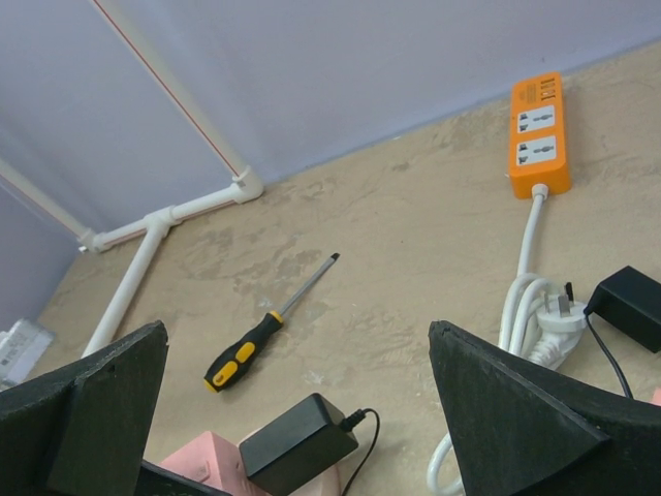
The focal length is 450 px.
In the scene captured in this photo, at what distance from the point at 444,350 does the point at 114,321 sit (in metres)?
0.595

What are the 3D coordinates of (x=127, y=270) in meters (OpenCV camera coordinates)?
(-0.315, 0.034, 0.675)

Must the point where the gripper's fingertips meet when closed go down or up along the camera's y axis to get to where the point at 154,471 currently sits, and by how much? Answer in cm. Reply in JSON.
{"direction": "down", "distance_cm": 9.9}

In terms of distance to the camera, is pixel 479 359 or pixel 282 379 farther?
pixel 282 379

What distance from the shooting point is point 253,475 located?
297mm

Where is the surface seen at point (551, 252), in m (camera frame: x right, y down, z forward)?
(0.187, 0.004, 0.391)

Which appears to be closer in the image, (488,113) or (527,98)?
(527,98)

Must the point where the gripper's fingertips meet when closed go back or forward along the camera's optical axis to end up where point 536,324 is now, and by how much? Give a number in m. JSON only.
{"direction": "forward", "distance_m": 0.171}

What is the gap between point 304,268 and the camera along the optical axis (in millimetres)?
527

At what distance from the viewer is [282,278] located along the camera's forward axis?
0.535 meters

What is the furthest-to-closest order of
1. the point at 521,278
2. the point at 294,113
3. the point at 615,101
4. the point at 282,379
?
the point at 294,113 → the point at 615,101 → the point at 282,379 → the point at 521,278

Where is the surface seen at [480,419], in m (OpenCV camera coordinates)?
(0.036, 0.041, 0.108)

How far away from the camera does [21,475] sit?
6.7 centimetres

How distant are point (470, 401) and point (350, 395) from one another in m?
0.290

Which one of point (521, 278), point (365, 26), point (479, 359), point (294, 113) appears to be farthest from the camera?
point (294, 113)

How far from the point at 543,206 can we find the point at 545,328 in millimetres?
156

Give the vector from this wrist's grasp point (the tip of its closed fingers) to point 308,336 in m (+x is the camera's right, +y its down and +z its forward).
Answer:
(-0.012, 0.062, 0.309)

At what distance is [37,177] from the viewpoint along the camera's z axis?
0.776 metres

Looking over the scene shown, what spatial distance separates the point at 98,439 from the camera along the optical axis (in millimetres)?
94

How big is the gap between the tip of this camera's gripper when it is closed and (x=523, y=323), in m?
0.223

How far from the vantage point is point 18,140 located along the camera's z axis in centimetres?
73.5

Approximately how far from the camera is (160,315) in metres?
0.606

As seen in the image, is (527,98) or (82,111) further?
(82,111)

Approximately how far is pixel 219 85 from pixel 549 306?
51.8 centimetres

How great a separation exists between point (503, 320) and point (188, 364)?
13.91 inches

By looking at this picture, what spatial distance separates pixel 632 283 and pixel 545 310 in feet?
0.183

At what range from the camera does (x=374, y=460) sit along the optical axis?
1.124ft
